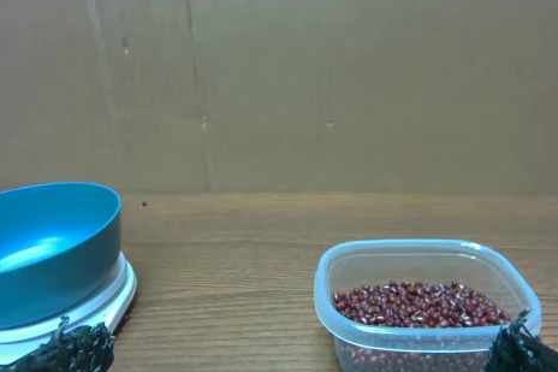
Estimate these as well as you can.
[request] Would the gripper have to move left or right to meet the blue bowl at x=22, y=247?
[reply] left
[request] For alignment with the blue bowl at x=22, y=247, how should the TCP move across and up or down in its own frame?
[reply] left by 0.29 m, down by 0.13 m
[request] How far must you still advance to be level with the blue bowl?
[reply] 0.27 m
